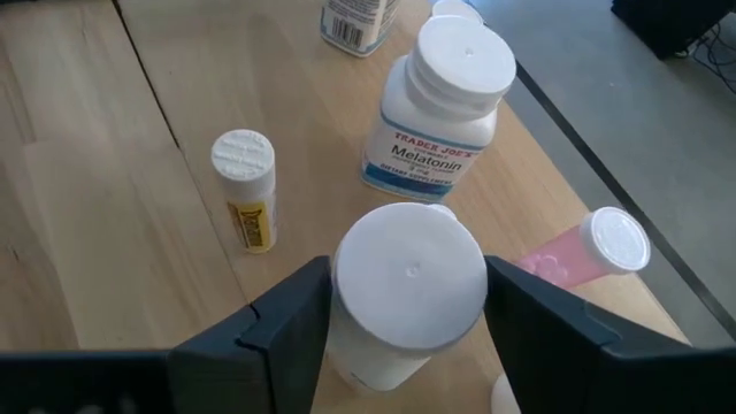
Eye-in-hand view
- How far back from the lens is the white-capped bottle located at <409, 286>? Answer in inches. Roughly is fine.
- 3 in
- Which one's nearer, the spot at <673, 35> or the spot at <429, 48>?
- The spot at <429, 48>
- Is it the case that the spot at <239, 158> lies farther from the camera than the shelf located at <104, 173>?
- Nope
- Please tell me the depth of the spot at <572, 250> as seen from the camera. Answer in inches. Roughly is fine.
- 6 in
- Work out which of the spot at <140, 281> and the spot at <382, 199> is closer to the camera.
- The spot at <382, 199>
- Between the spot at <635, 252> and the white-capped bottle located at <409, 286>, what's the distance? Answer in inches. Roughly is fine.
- 4 in
